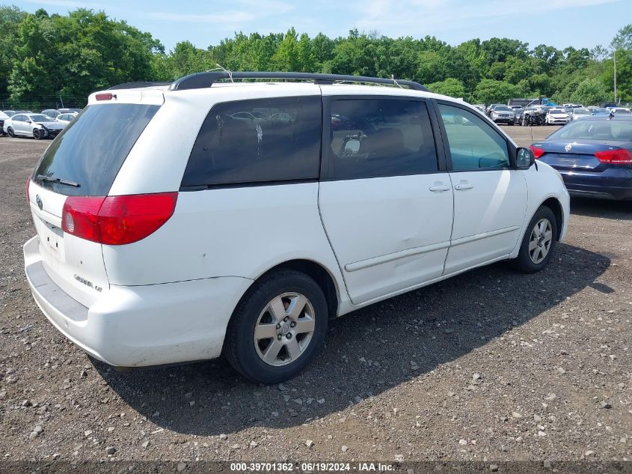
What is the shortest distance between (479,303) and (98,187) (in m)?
3.40

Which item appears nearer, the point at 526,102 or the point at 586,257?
the point at 586,257

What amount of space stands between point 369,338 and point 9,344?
272 centimetres

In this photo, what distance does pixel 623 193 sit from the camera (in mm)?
7969

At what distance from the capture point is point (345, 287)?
3656mm

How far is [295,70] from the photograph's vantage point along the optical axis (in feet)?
243

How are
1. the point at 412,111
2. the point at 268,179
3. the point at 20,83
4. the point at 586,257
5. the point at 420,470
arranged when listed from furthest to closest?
the point at 20,83 → the point at 586,257 → the point at 412,111 → the point at 268,179 → the point at 420,470

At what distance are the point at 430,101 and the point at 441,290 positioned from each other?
1822mm

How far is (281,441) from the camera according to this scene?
289cm

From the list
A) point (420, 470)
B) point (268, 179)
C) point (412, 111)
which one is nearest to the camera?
point (420, 470)

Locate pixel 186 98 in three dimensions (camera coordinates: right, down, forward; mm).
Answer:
(-735, -786, 2996)

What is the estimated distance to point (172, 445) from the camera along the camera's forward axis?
2.84 m

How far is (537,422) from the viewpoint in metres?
3.05

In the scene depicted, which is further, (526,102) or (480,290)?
(526,102)

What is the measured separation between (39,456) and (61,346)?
128cm

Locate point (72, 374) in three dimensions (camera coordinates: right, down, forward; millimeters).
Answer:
(-1641, 926, 3549)

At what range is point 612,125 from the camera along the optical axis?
872 cm

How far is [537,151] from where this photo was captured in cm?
895

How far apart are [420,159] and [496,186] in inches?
39.3

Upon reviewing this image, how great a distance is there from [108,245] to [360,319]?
7.70 feet

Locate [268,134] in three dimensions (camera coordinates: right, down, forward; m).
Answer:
(-0.29, -0.64, 3.27)

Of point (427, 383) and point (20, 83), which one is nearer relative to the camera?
point (427, 383)

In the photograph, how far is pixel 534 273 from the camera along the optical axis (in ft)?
18.1
